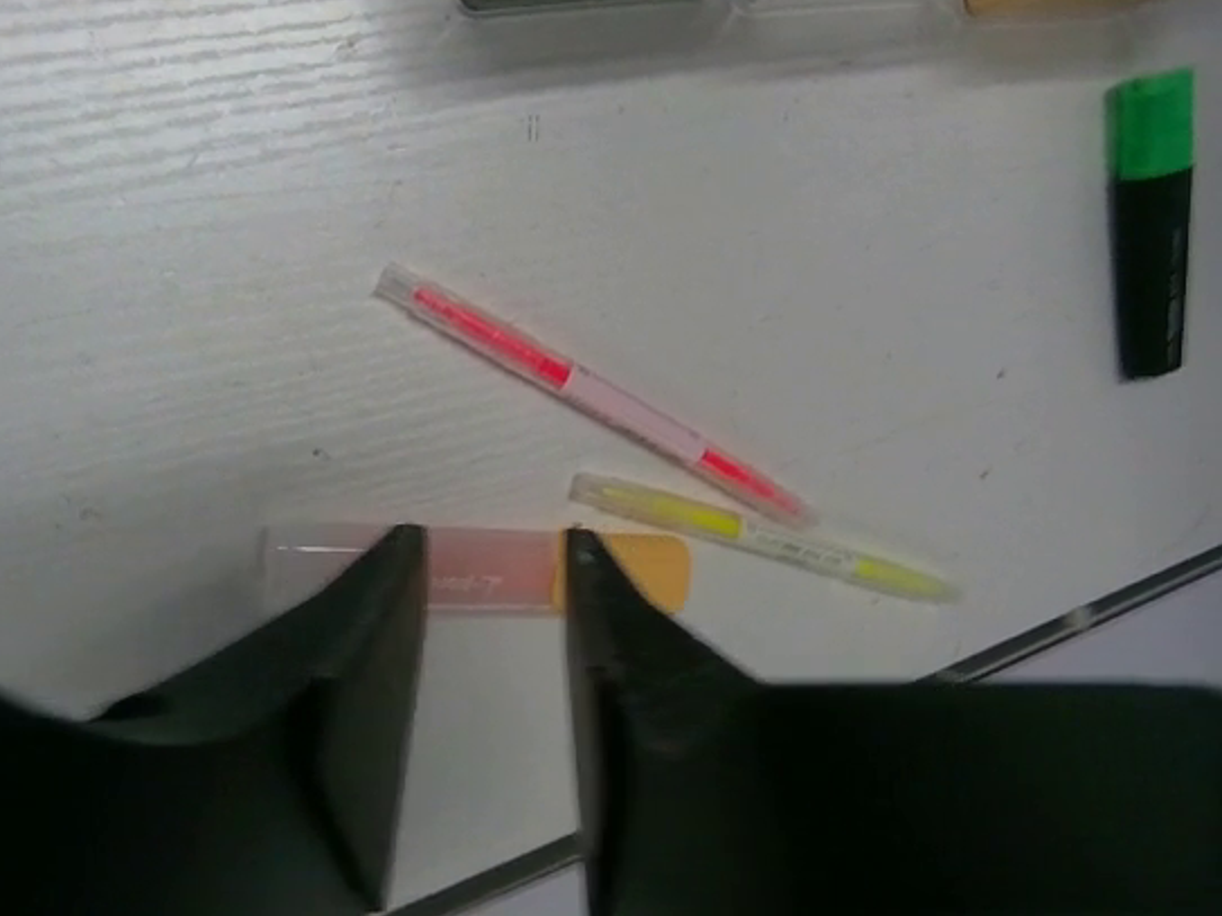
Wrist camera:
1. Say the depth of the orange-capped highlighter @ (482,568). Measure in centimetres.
23.4 cm
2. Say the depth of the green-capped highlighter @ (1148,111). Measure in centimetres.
29.2 cm
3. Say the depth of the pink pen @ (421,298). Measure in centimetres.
21.9 cm
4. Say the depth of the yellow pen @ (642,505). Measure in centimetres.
25.2 cm
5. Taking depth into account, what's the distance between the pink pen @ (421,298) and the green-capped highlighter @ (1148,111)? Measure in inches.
10.1 in
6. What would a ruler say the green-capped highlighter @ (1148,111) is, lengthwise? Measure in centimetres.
10.3 cm
